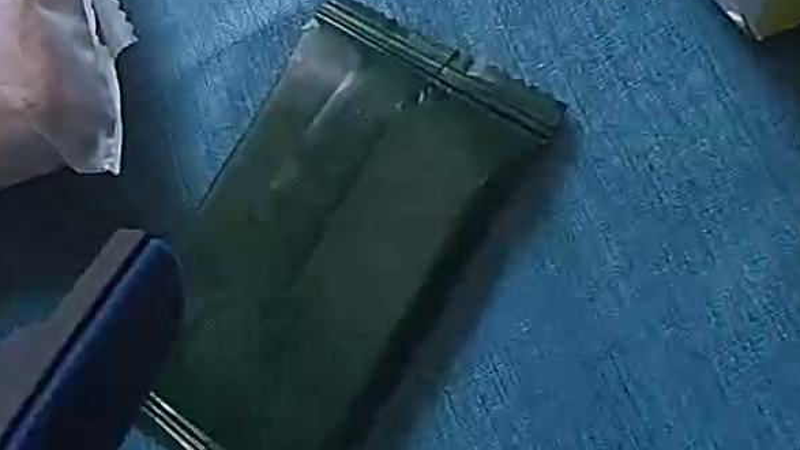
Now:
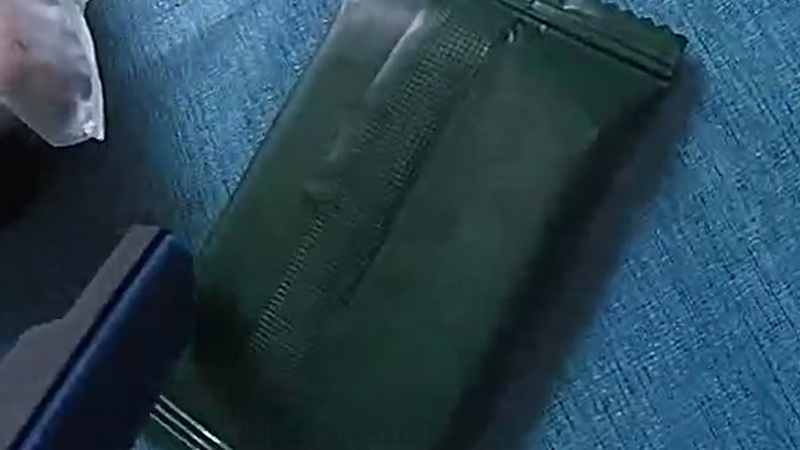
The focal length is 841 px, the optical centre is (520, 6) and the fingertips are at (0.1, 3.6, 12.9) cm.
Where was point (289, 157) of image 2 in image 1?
[240, 185]
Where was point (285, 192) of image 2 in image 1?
[236, 215]
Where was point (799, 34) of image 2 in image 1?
[664, 105]
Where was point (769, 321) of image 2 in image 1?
[622, 341]
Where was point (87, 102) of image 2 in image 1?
[109, 140]
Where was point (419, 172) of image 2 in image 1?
[341, 205]
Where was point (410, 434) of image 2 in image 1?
[324, 416]
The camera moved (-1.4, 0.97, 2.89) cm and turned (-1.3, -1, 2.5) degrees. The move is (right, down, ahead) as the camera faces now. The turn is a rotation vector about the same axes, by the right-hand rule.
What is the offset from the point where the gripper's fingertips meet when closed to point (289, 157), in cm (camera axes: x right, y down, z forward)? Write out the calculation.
In image 1: (240, 185)
Lens distortion: too large to triangulate
Depth by eye ≈ 13.2 cm
Right of the camera ≈ -3.8 cm
Down from the camera ≈ 2.5 cm
From the fingertips = (right, down, depth) - fingertips = (-3.8, 2.5, 13.2) - (0.1, 3.6, 12.9) = (-3.9, -1.1, 0.3) cm
Between the fingers? maybe
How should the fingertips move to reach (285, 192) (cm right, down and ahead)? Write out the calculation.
In image 1: (236, 215)
Lens distortion: too large to triangulate
Depth by eye ≈ 13.0 cm
Right of the camera ≈ -3.8 cm
Down from the camera ≈ 3.0 cm
From the fingertips = (right, down, depth) - fingertips = (-3.8, 3.0, 13.0) - (0.1, 3.6, 12.9) = (-3.9, -0.6, 0.1) cm
Between the fingers? maybe
